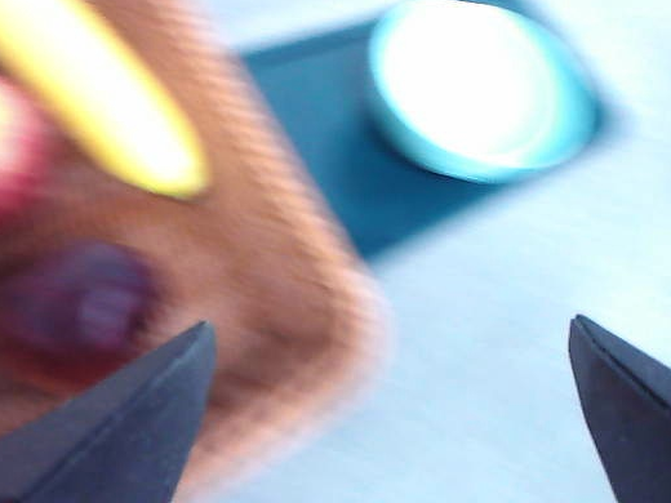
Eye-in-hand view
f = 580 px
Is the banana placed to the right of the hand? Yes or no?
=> no
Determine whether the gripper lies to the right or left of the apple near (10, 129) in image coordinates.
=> right
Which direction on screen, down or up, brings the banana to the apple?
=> down
